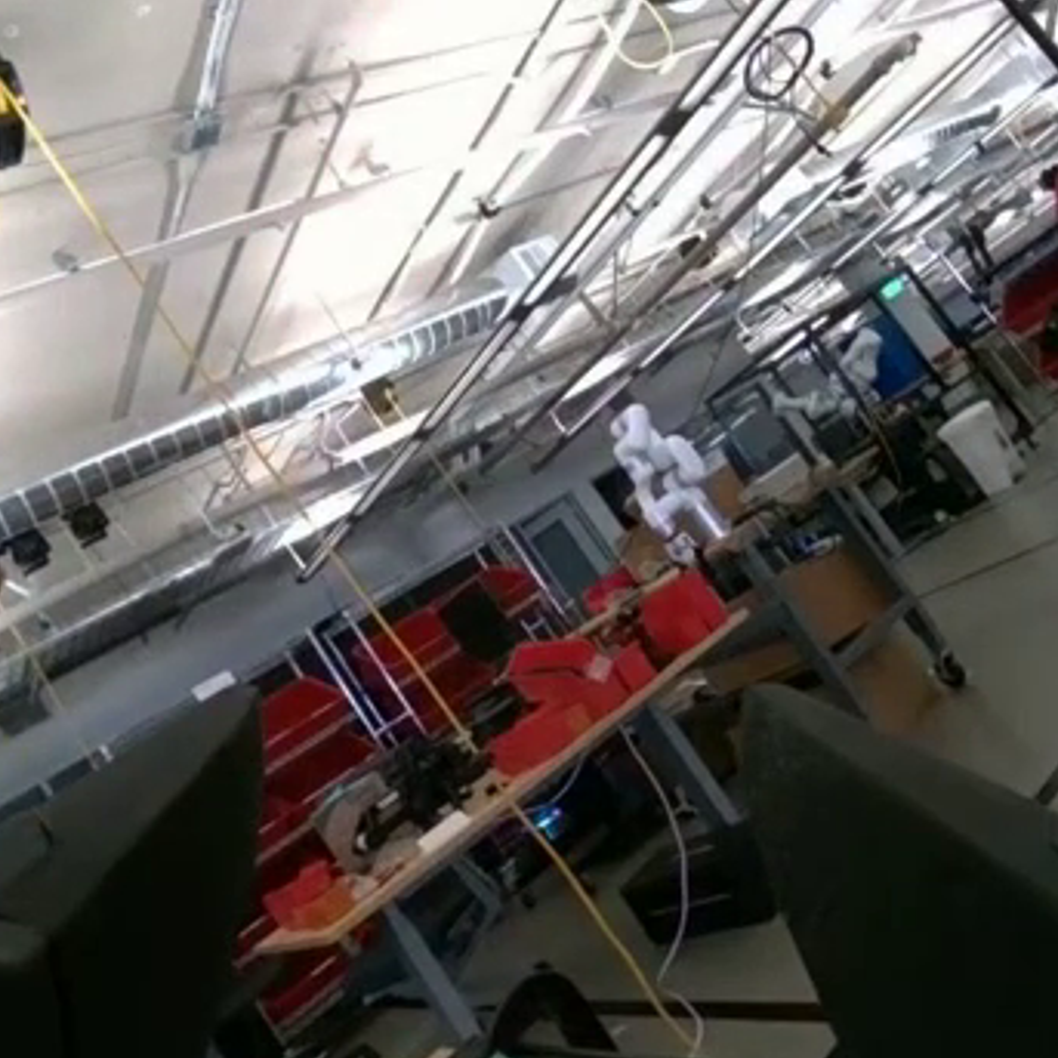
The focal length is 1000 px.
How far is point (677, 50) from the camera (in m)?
4.291
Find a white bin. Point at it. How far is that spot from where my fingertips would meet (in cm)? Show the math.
Where the fingertips would meet: pixel (498, 725), depth ≈ 10.9 cm
White bin: pixel (976, 439), depth ≈ 536.8 cm
Ahead = object depth − fingertip depth = 536.8 − 10.9 = 525.9 cm
Right of the fingertips ≈ 310.3 cm
Down from the fingertips ≈ -64.7 cm
Total distance = √(ahead² + right² + down²) = √(525.9² + 310.3² + (-64.7)²) = 614.0 cm
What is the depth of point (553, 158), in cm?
468.3
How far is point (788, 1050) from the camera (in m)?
2.220
